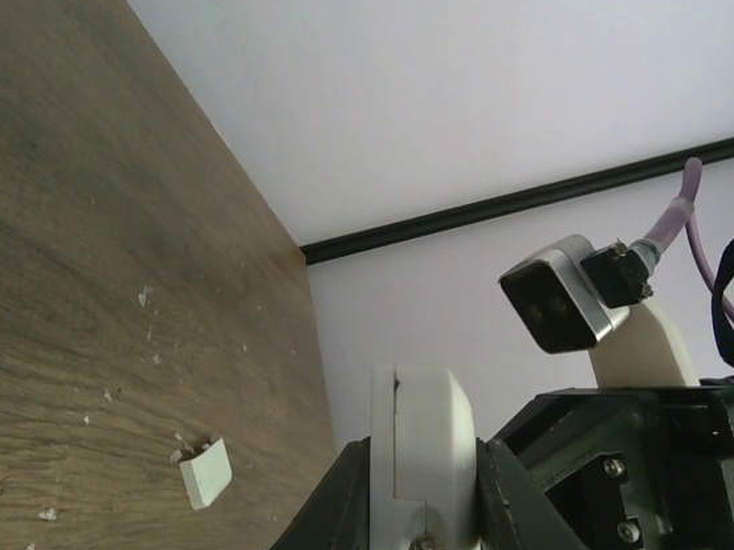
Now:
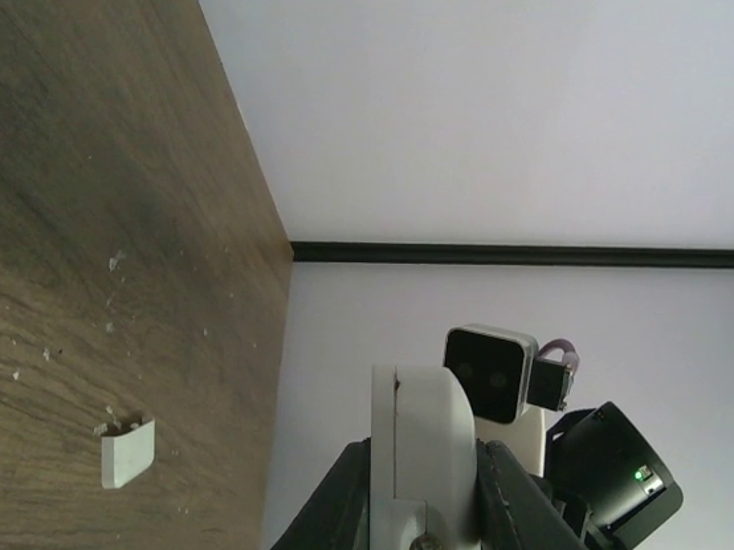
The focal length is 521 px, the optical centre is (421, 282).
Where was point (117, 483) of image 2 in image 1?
[205, 502]
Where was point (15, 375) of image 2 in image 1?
[85, 419]
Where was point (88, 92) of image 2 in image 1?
[72, 139]
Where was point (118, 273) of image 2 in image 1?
[150, 307]
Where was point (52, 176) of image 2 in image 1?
[64, 227]
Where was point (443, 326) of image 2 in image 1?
[467, 288]
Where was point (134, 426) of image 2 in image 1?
[205, 446]
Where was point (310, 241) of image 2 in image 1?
[317, 242]
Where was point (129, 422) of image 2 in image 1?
[199, 444]
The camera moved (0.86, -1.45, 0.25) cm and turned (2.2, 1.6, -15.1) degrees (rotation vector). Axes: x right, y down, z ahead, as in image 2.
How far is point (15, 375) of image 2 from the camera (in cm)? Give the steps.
Same point in image 1: (85, 419)
Lens distortion: small
With the camera's turn undone = (85, 419) rotated by (-2.2, -1.6, 15.1) degrees = (34, 346)
Parallax in y = 346 − 375 = -29 px
Pixels from centre = 346 − 282 = 64 px
Depth = (focal length × move down − pixels from centre × move ahead) / parallax = (521 × (-1.45) − 64 × 0.25) / (-29) = (-755.45 − 16) / (-29) = -771.45 / (-29) = 26.6 cm
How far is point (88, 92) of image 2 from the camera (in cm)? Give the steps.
Same point in image 1: (72, 139)
Lens distortion: small
With the camera's turn undone = (72, 139) rotated by (-2.2, -1.6, 15.1) degrees = (103, 70)
Parallax in y = 70 − 92 = -22 px
Pixels from centre = 70 − 282 = -212 px
Depth = (focal length × move down − pixels from centre × move ahead) / parallax = (521 × (-1.45) − (-212) × 0.25) / (-22) = (-755.45 − (-53)) / (-22) = -702.45 / (-22) = 31.9 cm
